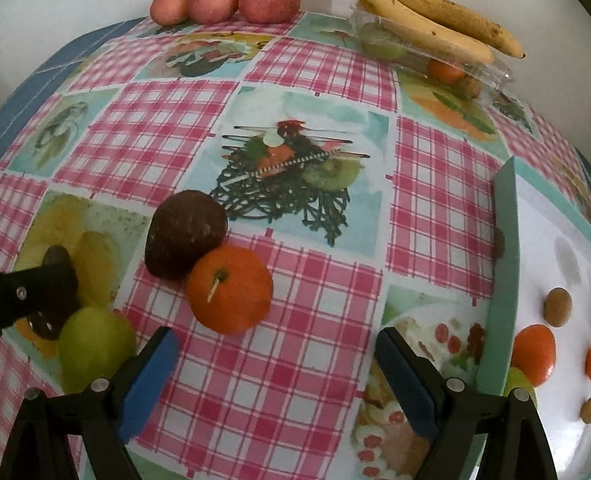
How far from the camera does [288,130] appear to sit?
16.3 cm

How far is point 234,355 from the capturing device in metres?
0.11

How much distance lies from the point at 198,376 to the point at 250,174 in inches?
4.34

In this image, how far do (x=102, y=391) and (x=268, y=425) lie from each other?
7.2 cm

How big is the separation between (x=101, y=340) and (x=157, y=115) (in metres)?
0.17

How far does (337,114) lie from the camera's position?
0.17 metres

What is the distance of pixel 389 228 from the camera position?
0.456 feet

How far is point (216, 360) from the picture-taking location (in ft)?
0.35

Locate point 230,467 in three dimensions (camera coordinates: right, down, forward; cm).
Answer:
(-2.7, 10.2, 8.4)

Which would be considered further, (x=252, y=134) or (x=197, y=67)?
(x=197, y=67)

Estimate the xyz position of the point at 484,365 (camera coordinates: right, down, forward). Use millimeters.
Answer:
(101, 63, 102)

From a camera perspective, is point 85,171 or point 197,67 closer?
point 85,171

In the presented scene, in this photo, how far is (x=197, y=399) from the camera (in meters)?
0.10

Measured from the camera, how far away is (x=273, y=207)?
139mm

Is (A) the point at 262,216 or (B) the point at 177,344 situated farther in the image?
(A) the point at 262,216

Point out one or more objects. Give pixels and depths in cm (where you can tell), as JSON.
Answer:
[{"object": "white tray", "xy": [505, 288]}, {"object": "round dark brown fruit", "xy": [182, 232], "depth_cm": 10.4}, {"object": "green fruit", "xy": [94, 347], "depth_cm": 7.3}, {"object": "orange fruit", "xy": [230, 296], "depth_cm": 9.2}, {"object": "clear box", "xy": [488, 75]}]

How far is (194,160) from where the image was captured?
0.15m

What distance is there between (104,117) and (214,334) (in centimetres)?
20.8
